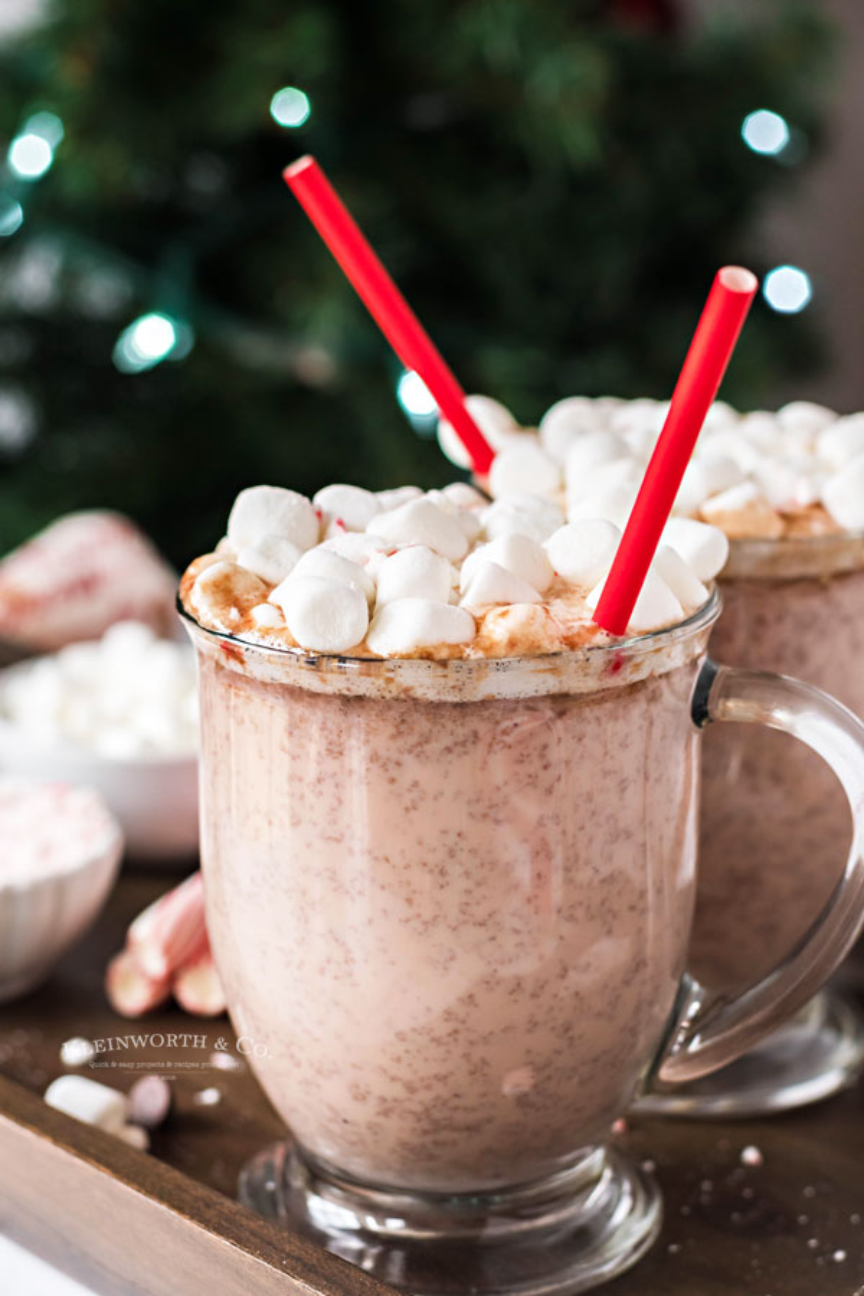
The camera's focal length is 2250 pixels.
Estimate how far from the lens the mini marshmallow near (418, 627) is. No need to be exact.
=> 365 millimeters.
Please tell me how long the mini marshmallow near (418, 627) is. No need to be exact.
=> 17 millimeters.
Between the second red straw near (677, 441) and the mini marshmallow near (418, 627), what's the distance? No need to be exact.
=> 52 millimeters.
